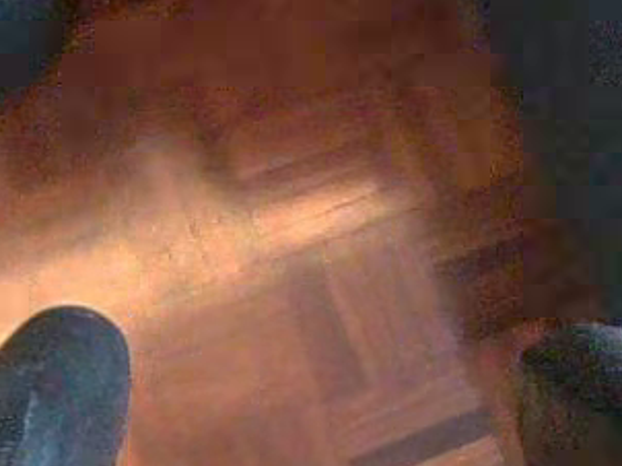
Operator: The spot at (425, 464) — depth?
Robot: 666 millimetres
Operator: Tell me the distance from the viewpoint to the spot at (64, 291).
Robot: 666 millimetres
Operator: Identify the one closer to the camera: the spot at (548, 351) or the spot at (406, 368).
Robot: the spot at (548, 351)
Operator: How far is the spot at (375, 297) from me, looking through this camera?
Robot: 695 millimetres
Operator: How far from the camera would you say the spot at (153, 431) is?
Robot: 646 millimetres
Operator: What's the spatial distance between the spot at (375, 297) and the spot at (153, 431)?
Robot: 212 millimetres
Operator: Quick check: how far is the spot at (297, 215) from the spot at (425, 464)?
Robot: 230 millimetres
